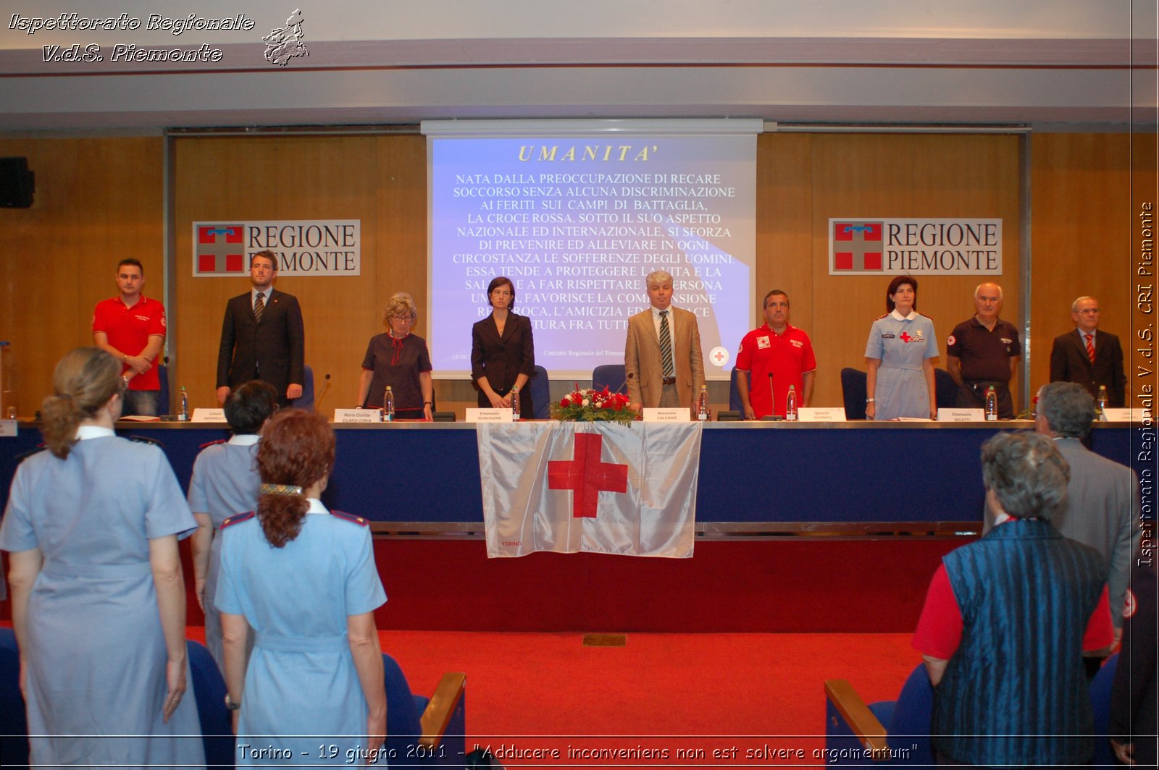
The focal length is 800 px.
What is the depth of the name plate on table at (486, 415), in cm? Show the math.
Edge pixels: (465, 415), (512, 415)
True span ≈ 22.8 cm
Apparent span = 512 - 465 = 47 px
Distance = focal length × true span / apparent span = 800 × 22.8 / 47 = 388.1 cm
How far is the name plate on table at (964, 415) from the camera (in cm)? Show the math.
Edge pixels: (937, 414), (984, 414)
True span ≈ 23.0 cm
Apparent span = 984 - 937 = 47 px
Distance = focal length × true span / apparent span = 800 × 23.0 / 47 = 391.5 cm
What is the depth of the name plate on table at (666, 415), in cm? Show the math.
Edge pixels: (642, 415), (690, 415)
True span ≈ 23.2 cm
Apparent span = 690 - 642 = 48 px
Distance = focal length × true span / apparent span = 800 × 23.2 / 48 = 386.7 cm
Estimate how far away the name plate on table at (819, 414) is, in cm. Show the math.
Edge pixels: (798, 414), (845, 414)
True span ≈ 22.8 cm
Apparent span = 845 - 798 = 47 px
Distance = focal length × true span / apparent span = 800 × 22.8 / 47 = 388.1 cm
